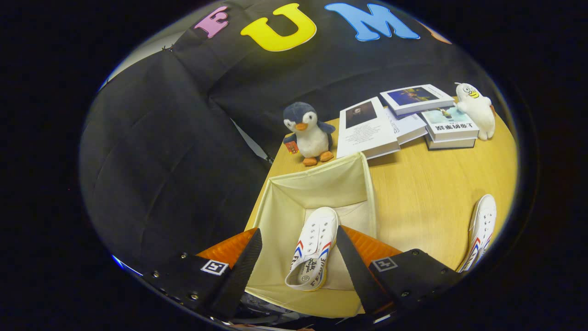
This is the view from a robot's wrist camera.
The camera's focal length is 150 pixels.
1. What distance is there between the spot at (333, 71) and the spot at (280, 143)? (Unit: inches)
24.0 inches
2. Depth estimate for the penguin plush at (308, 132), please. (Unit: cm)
43.8 centimeters
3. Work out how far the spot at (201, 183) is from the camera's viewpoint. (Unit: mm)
742 millimeters
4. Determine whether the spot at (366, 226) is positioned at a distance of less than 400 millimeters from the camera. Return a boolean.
true
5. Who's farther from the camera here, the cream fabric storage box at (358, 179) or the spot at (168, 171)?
the spot at (168, 171)
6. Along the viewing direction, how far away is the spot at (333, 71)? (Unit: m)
0.513 meters
